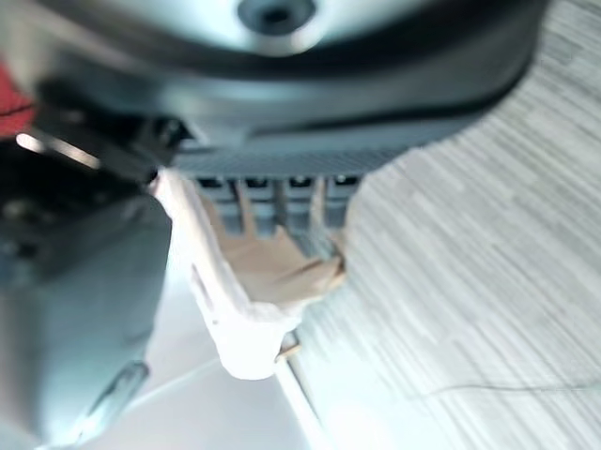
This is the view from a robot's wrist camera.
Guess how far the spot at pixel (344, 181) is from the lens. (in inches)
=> around 5.0 inches
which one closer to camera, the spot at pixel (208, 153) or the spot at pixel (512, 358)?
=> the spot at pixel (208, 153)
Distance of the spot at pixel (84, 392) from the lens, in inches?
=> around 2.9 inches
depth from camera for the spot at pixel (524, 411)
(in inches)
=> around 30.7 inches
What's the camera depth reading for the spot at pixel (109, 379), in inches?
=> around 3.2 inches
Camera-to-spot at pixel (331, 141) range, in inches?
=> around 2.7 inches
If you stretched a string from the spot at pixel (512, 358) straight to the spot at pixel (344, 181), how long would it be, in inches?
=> around 36.3 inches
